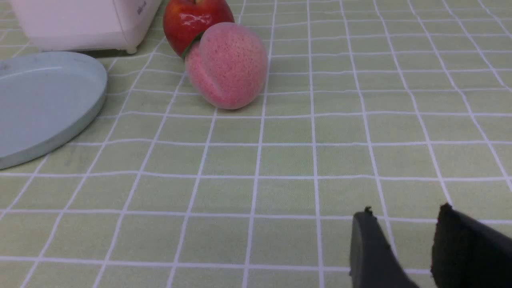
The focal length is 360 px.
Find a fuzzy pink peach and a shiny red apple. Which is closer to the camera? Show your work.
Fuzzy pink peach: pixel (226, 60), depth ≈ 32.4 cm
Shiny red apple: pixel (191, 15), depth ≈ 38.9 cm
Comparison: 32.4 < 38.9
Closer: fuzzy pink peach
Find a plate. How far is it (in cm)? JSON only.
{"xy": [52, 81], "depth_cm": 41.8}
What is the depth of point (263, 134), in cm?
34.0
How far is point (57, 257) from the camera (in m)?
0.258
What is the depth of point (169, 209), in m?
0.282
